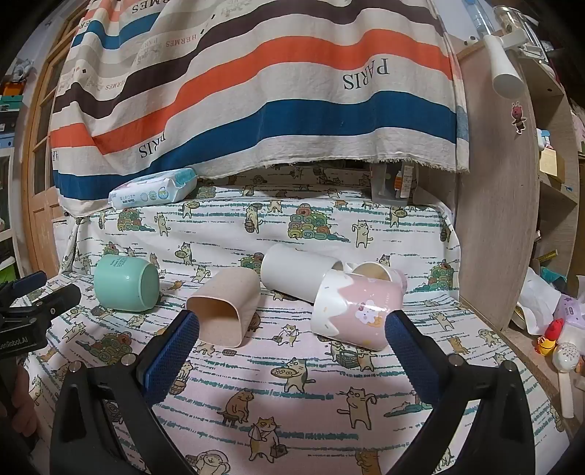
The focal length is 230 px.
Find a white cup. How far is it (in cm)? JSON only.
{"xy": [291, 271], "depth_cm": 33.6}
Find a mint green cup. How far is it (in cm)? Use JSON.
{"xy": [127, 284], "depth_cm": 25.3}
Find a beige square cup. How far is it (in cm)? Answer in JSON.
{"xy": [230, 315], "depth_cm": 27.8}
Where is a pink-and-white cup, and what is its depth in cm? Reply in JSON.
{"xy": [352, 307], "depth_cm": 22.0}
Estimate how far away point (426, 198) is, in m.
0.407
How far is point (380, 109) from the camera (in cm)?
28.8
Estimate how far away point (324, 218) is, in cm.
39.4
